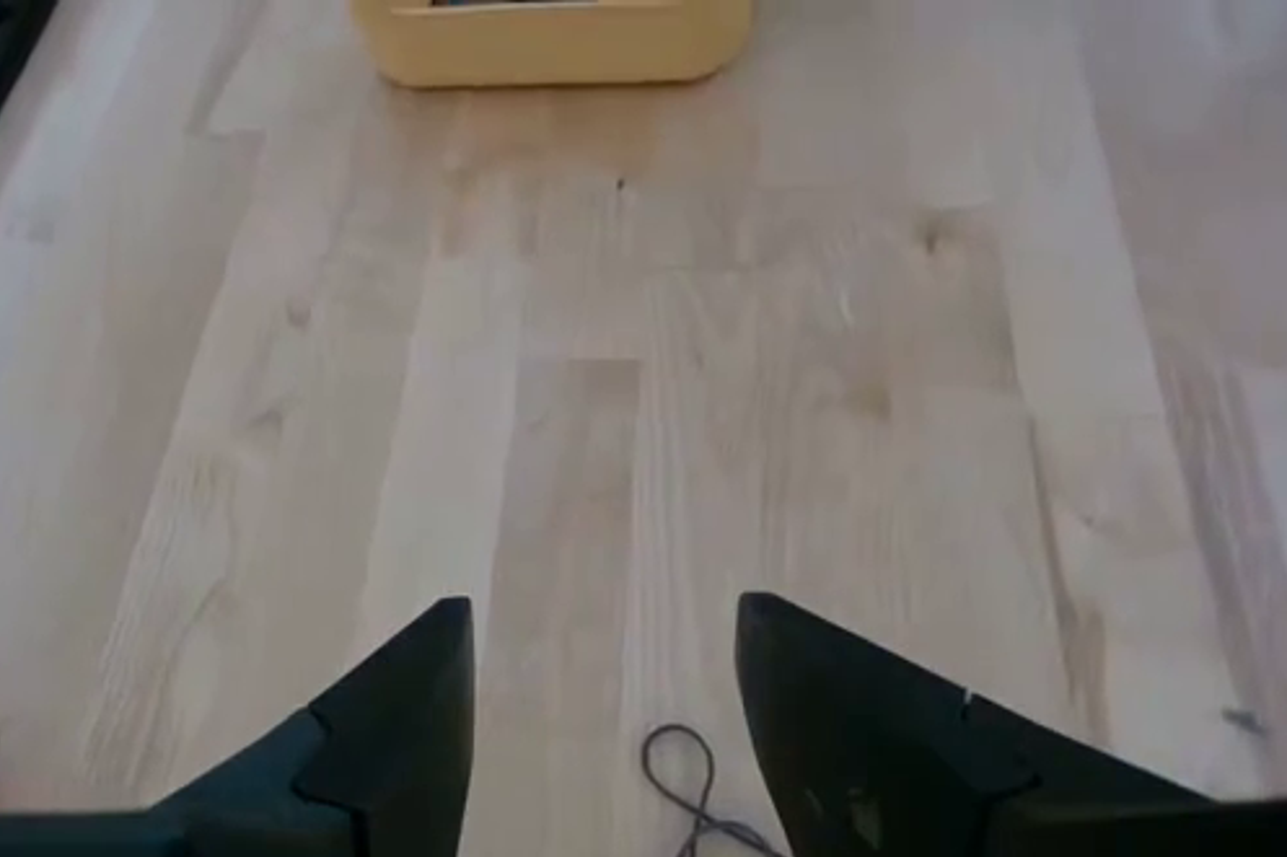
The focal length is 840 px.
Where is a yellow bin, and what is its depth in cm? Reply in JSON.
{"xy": [684, 47], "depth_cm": 36.7}
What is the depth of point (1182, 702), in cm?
25.3
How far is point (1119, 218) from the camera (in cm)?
33.0
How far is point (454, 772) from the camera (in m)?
0.090
